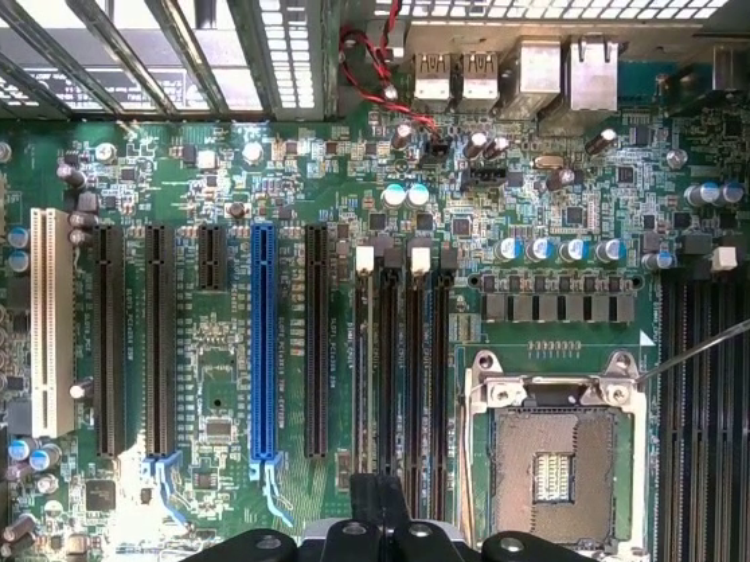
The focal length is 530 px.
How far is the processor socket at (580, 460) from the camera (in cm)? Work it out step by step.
Real span ≈ 6.5 cm
Edge pixels: (489, 460), (647, 460)
Span in pixels = 647 − 489 = 158 px
Depth = focal length × real span ÷ span in pixels = 530 × 6.5 ÷ 158 = 21.8 cm
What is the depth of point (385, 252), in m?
0.20
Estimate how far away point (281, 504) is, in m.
0.21
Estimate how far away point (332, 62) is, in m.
0.17
